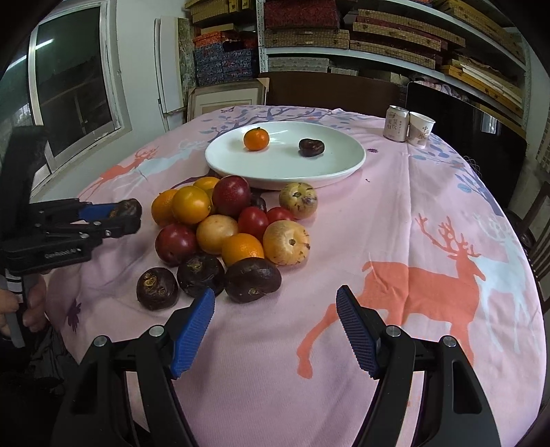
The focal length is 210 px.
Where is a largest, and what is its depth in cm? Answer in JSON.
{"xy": [253, 279], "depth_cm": 14.1}
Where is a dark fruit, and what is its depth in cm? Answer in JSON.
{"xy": [128, 207], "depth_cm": 17.2}
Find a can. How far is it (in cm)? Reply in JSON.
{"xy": [395, 123], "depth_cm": 41.5}
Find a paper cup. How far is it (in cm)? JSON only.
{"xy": [421, 129], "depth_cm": 38.4}
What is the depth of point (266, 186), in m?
0.244
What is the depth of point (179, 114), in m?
1.347
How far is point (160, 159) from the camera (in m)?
0.379
